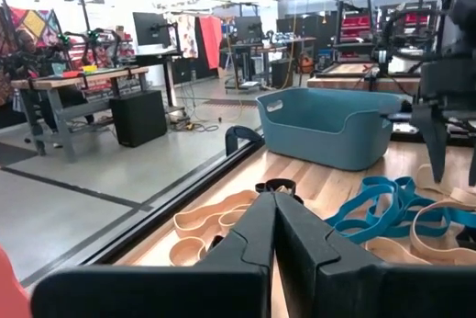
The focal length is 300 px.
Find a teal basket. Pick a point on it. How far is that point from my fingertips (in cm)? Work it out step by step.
Where the fingertips would meet: pixel (276, 207), depth ≈ 11.0 cm
Teal basket: pixel (353, 132), depth ≈ 54.9 cm
Ahead = object depth - fingertip depth = 54.9 - 11.0 = 43.9 cm
Right of the fingertips ≈ 18.4 cm
Down from the fingertips ≈ -6.1 cm
Total distance = sqrt(ahead^2 + right^2 + down^2) = sqrt(43.9^2 + 18.4^2 + (-6.1)^2) = 48.0 cm
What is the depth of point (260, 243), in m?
0.068
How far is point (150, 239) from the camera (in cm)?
39.4
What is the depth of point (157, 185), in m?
2.601
